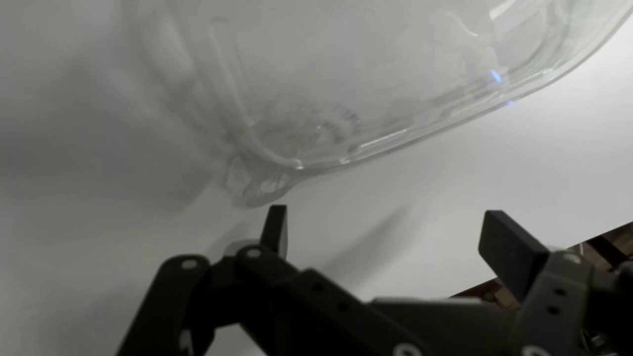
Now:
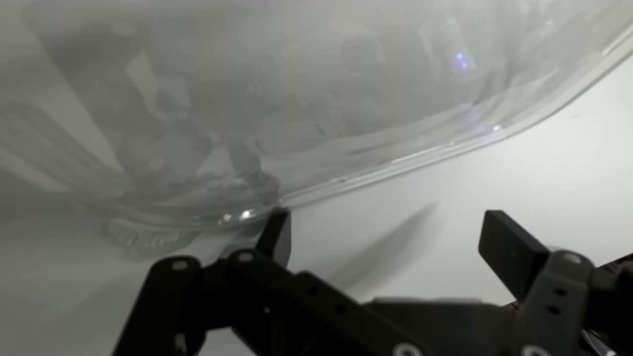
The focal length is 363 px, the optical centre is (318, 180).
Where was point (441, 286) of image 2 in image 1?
hidden
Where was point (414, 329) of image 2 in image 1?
on the gripper
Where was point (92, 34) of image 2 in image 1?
out of view
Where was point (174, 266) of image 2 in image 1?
on the gripper
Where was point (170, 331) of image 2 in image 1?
on the gripper
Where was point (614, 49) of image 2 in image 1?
out of view
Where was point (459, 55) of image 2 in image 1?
out of view
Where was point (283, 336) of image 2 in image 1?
on the gripper
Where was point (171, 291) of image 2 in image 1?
on the gripper
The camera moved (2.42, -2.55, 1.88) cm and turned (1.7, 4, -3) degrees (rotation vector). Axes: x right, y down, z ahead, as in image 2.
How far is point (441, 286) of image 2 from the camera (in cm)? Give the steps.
In image 1: hidden, so can't triangulate
Depth ≈ 26.9 cm
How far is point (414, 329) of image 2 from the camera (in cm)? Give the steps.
In image 1: it moves with the camera, so can't triangulate
Depth ≈ 8.6 cm
